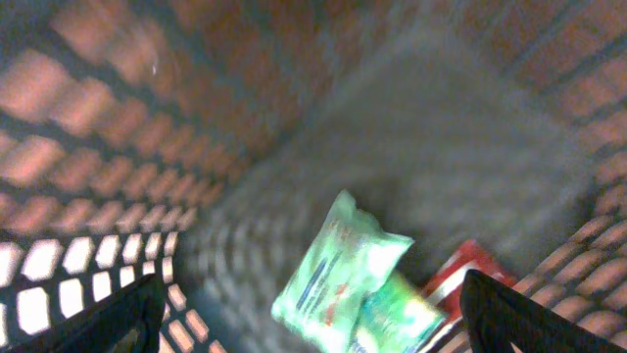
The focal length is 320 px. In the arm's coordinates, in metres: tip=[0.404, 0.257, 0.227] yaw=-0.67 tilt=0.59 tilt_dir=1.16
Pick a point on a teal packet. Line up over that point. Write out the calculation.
Teal packet: pixel (354, 254)
Going straight down, the gripper lands at: (348, 239)
Error right in the image ≈ 0.004 m
Error up in the image ≈ -0.012 m
Image right, in the arm's axes = (cos(yaw), sin(yaw)) = (cos(-0.67), sin(-0.67)) = (0.784, -0.621)
Image up, in the arm's axes = (-sin(yaw), cos(yaw)) = (0.621, 0.784)
Move = error right × image right + error up × image up = 0.004 × (0.784, -0.621) + (-0.012) × (0.621, 0.784) = (-0.004, -0.012) m
New position = tip + move = (0.404, 0.257) + (-0.004, -0.012) = (0.400, 0.245) m
Length of the move = √((-0.004)² + (-0.012)²) = 0.013 m
Lined up already (within 0.02 m)? 0.013 < 0.02, so yes
